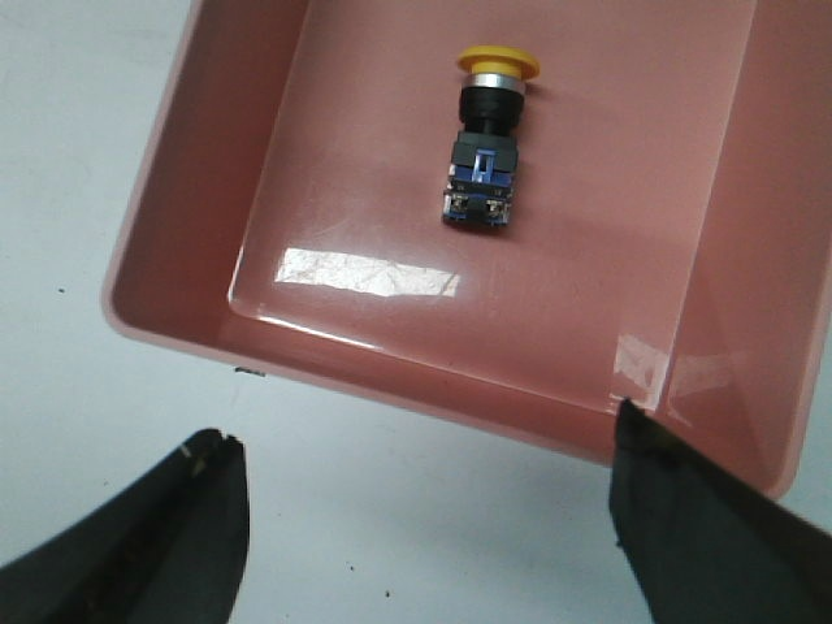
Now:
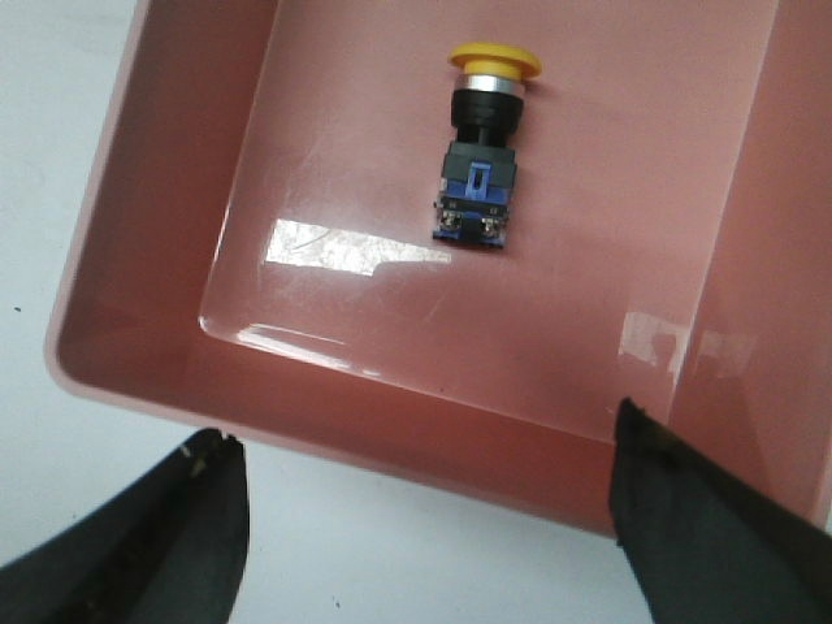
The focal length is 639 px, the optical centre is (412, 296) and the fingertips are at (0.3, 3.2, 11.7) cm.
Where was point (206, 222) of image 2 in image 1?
[237, 209]
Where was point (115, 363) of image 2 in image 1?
[160, 317]
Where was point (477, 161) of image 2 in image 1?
[483, 148]
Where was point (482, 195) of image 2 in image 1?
[488, 178]
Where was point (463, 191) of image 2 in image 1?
[470, 175]
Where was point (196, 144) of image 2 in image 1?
[232, 134]
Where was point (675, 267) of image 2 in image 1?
[665, 251]
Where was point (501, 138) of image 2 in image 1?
[504, 129]
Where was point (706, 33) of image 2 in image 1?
[689, 40]
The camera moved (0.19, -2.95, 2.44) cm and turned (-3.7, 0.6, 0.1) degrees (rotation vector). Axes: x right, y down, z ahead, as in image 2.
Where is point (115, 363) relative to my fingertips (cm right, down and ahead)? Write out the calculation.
Same point in image 1: (160, 317)
Lens distortion: small
Corrected for the turn = (160, 317) rotated by (3.7, -0.6, -0.1) degrees = (152, 276)
Shift in y = 276 − 363 = -87 px
Pixels from centre = 276 − 296 = -20 px
Depth = (focal length × move down − pixels from centre × move ahead) / shift = (639 × (-2.95) − (-20) × 2.44) / (-87) = (-1885.05 − (-48.8)) / (-87) = -1836.25 / (-87) = 21.1 cm
Right of the camera = (x − centre x) × depth / focal length = (115 − 412) × 21.1 / 639 = -9.8 cm
Down from the camera = (y − centre y) × depth / focal length = (363 − 296) × 21.1 / 639 = 2.2 cm
Offset = (right, down, depth) − fingertips = (-9.8, 2.2, 21.1) − (0.3, 3.2, 11.7) = (-10.1, -1.0, 9.4) cm
Between the fingers? no
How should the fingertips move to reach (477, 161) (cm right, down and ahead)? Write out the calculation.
Same point in image 1: (483, 148)
Lens distortion: small
Corrected for the turn = (483, 148) rotated by (3.7, -0.6, -0.1) degrees = (477, 104)
Shift in y = 104 − 161 = -57 px
Pixels from centre = 104 − 296 = -192 px
Depth = (focal length × move down − pixels from centre × move ahead) / shift = (639 × (-2.95) − (-192) × 2.44) / (-57) = (-1885.05 − (-468.48)) / (-57) = -1416.57 / (-57) = 24.9 cm
Right of the camera = (x − centre x) × depth / focal length = (477 − 412) × 24.9 / 639 = 2.5 cm
Down from the camera = (y − centre y) × depth / focal length = (161 − 296) × 24.9 / 639 = -5.3 cm
Offset = (right, down, depth) − fingertips = (2.5, -5.3, 24.9) − (0.3, 3.2, 11.7) = (2.2, -8.5, 13.2) cm
Between the fingers? no
